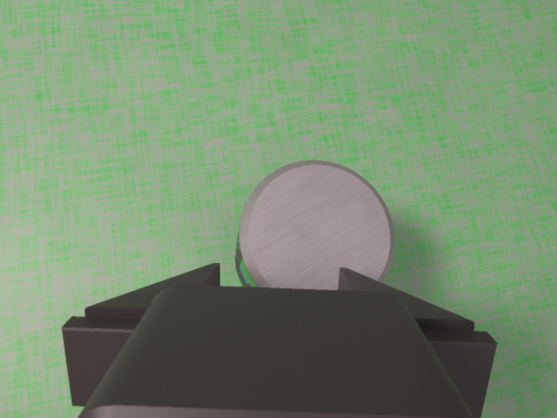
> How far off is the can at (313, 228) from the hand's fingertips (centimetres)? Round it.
The gap is 3 centimetres.
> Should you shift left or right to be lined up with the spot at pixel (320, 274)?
right
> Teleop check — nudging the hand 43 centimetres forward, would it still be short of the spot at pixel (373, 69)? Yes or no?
no
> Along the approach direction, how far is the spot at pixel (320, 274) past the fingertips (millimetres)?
About 15 millimetres along the axis.
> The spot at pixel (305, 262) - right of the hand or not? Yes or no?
yes
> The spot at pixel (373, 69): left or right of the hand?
Confirmed: right.
